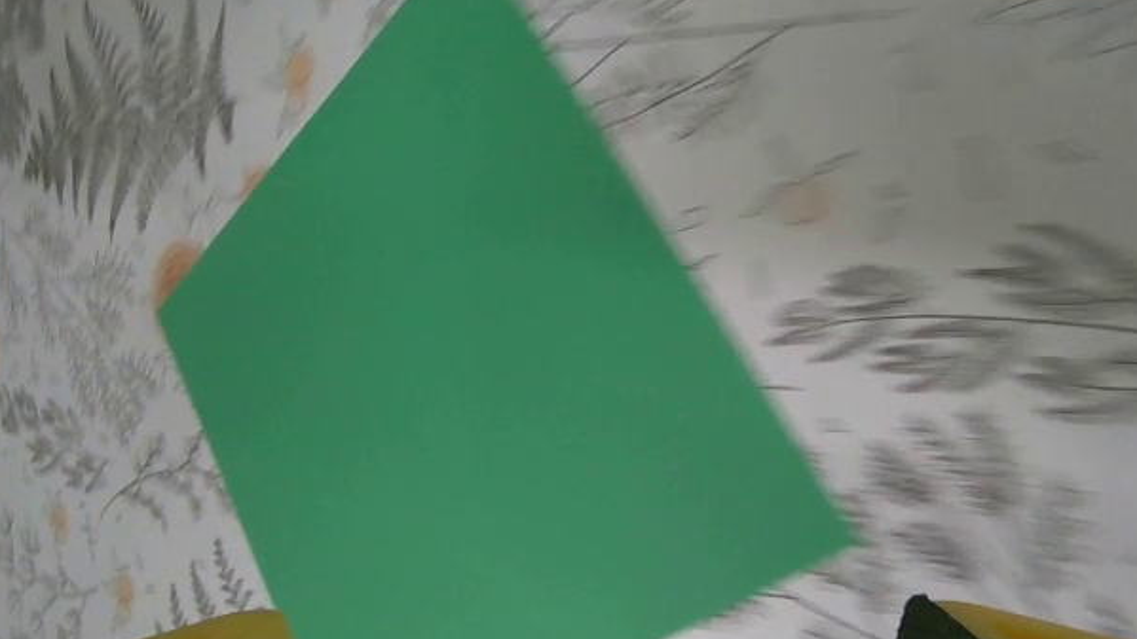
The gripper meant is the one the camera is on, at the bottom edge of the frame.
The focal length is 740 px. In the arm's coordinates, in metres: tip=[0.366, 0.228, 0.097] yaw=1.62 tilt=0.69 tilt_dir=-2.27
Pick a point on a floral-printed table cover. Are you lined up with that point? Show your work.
Floral-printed table cover: pixel (913, 165)
Where the gripper would land if it went straight down: (789, 515)
Error right in the picture ≈ 0.028 m
Error up in the picture ≈ 0.073 m
Picture right, in the arm's axes = (cos(yaw), sin(yaw)) = (cos(1.62), sin(1.62)) = (-0.049, 0.999)
Picture up, in the arm's axes = (-sin(yaw), cos(yaw)) = (-0.999, -0.049)
Move = error right * picture right + error up * picture up = 0.028 * (-0.049, 0.999) + 0.073 * (-0.999, -0.049) = (-0.074, 0.024) m
New position = tip + move = (0.366, 0.228) + (-0.074, 0.024) = (0.292, 0.252) m
Distance to move = sqrt((-0.074)^2 + 0.024^2) = 0.078 m
Lined up (within 0.02 m)? 0.078 >= 0.02, so no
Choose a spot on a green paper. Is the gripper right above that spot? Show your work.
Green paper: pixel (507, 461)
Where the gripper would land if it went straight down: (789, 515)
Error right in the picture ≈ -0.077 m
Error up in the picture ≈ 0.008 m
Picture right, in the arm's axes = (cos(yaw), sin(yaw)) = (cos(1.62), sin(1.62)) = (-0.049, 0.999)
Picture up, in the arm's axes = (-sin(yaw), cos(yaw)) = (-0.999, -0.049)
Move = error right * picture right + error up * picture up = -0.077 * (-0.049, 0.999) + 0.008 * (-0.999, -0.049) = (-0.004, -0.077) m
New position = tip + move = (0.366, 0.228) + (-0.004, -0.077) = (0.362, 0.151) m
Distance to move = sqrt((-0.004)^2 + (-0.077)^2) = 0.077 m
Lined up (within 0.02 m)? 0.077 >= 0.02, so no
